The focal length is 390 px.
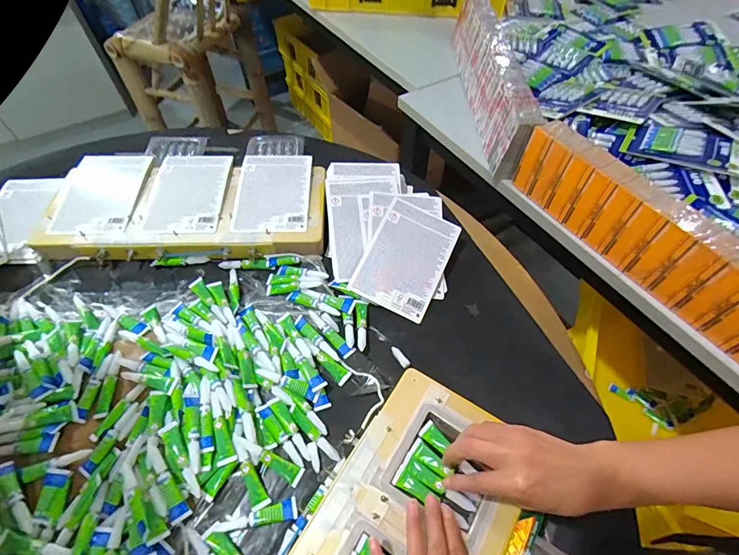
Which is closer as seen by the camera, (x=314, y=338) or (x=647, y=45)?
(x=314, y=338)

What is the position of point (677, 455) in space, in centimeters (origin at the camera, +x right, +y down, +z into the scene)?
(26.5, 15.3, 33.7)

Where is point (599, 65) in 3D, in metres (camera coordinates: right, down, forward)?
(0.522, -0.481, 0.888)

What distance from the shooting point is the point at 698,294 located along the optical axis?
0.50m

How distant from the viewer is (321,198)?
62.0 centimetres

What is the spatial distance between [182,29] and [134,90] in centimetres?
30.4

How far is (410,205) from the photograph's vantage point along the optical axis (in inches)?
23.92

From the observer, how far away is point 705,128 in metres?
0.68

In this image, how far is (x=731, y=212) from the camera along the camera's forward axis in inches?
22.85

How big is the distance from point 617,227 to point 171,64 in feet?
5.02

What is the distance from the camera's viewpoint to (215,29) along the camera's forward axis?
143.2cm

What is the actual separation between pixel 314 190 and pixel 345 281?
0.538ft

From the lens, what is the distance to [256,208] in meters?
0.61

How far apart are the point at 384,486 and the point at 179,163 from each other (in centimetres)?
58.6

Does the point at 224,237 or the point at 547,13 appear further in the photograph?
the point at 547,13

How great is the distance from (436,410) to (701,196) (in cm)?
52.6

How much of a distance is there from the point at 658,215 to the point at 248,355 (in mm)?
553

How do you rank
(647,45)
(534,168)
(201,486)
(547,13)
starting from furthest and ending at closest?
(547,13) → (647,45) → (534,168) → (201,486)

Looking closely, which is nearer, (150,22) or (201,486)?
(201,486)

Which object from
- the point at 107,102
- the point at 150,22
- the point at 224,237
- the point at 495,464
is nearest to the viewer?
the point at 495,464

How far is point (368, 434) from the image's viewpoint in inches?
16.77

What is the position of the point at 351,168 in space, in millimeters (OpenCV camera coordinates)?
(-30, -180, 648)

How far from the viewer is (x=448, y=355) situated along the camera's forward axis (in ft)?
1.72
